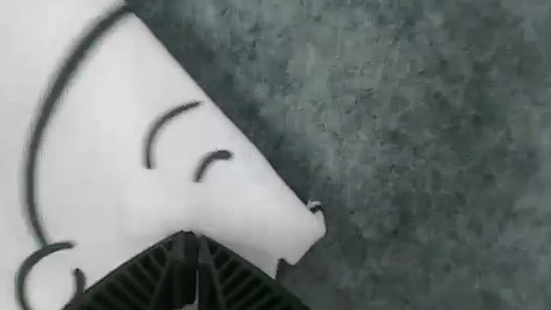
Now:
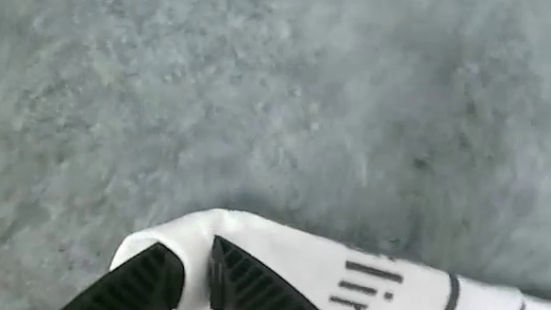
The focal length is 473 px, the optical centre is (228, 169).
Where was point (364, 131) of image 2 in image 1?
[322, 108]
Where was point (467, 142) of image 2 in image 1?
[446, 103]
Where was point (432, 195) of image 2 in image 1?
[414, 169]
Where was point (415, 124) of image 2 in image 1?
[381, 91]
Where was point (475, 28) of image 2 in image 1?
out of view
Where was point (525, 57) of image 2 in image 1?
out of view
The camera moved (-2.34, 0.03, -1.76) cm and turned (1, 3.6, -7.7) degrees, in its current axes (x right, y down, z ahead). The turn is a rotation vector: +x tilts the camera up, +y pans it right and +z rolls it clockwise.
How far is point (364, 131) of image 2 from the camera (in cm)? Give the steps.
Same point in image 1: (322, 108)
Lens distortion: small
Without the rotation = (322, 108) rotated by (-1, -3.6, 7.7) degrees = (298, 128)
Parallax in x = 298 − 364 = -66 px
Pixels from centre = 298 − 228 = 70 px
Depth = (focal length × move right − pixels from centre × move ahead) / parallax = (473 × (-2.34) − 70 × (-1.76)) / (-66) = (-1106.82 − (-123.2)) / (-66) = -983.62 / (-66) = 14.9 cm
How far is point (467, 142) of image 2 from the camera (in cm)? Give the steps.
Same point in image 1: (446, 103)
Lens distortion: small
Without the rotation = (446, 103) rotated by (-1, -3.6, 7.7) degrees = (417, 140)
Parallax in x = 417 − 467 = -50 px
Pixels from centre = 417 − 228 = 189 px
Depth = (focal length × move right − pixels from centre × move ahead) / parallax = (473 × (-2.34) − 189 × (-1.76)) / (-50) = (-1106.82 − (-332.64)) / (-50) = -774.18 / (-50) = 15.5 cm
